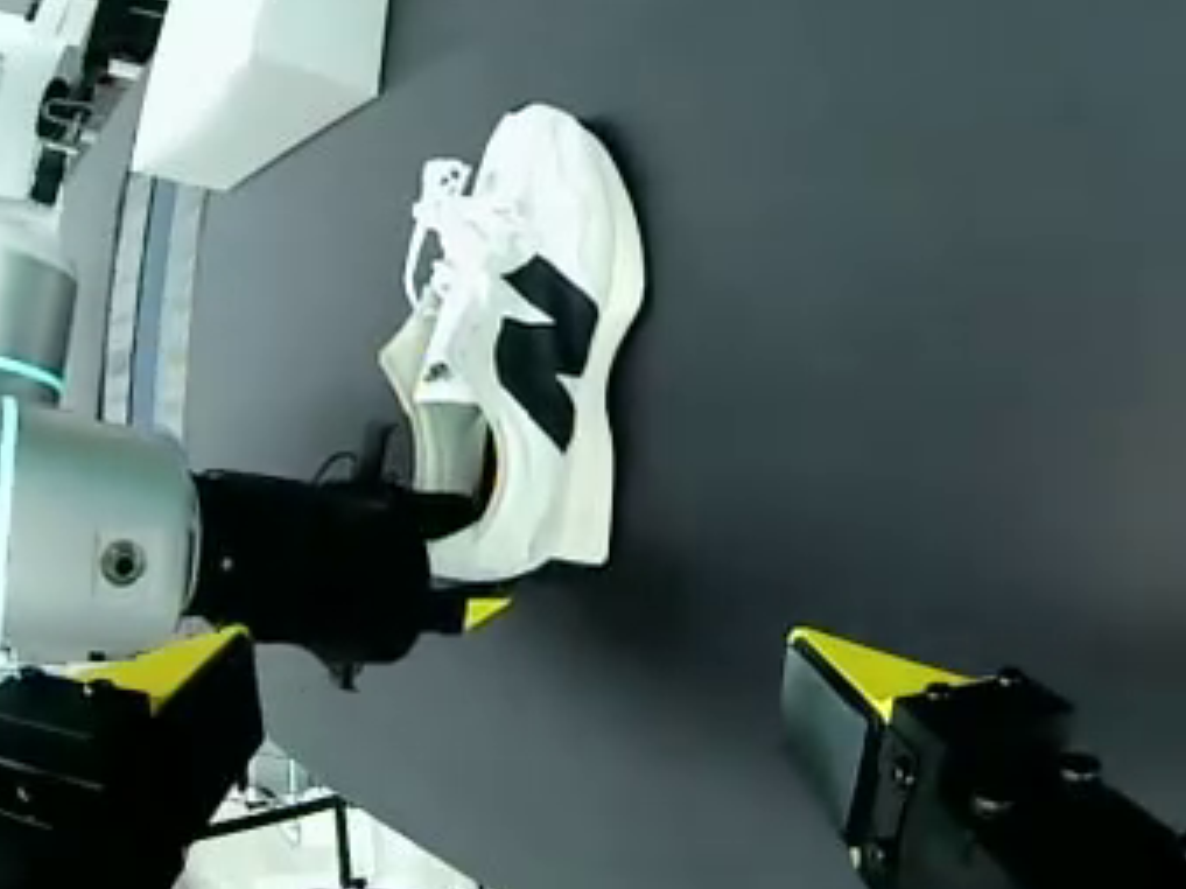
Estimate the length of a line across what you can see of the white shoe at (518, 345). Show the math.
True size ≈ 12.2 cm
Edge pixels: (403, 330), (615, 359)
Apparent size = √((615 - 403)² + (359 - 330)²) = 214 px
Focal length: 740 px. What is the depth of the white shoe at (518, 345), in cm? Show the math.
Distance from the camera = focal length · true size / apparent size = 740 · 12.2 / 214 = 42.2 cm
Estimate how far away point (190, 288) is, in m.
1.003
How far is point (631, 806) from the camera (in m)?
0.394
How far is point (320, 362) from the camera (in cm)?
69.0
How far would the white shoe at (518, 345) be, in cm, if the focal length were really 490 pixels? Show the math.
Distance from the camera = focal length · true size / apparent size = 490 · 12.2 / 214 = 27.9 cm
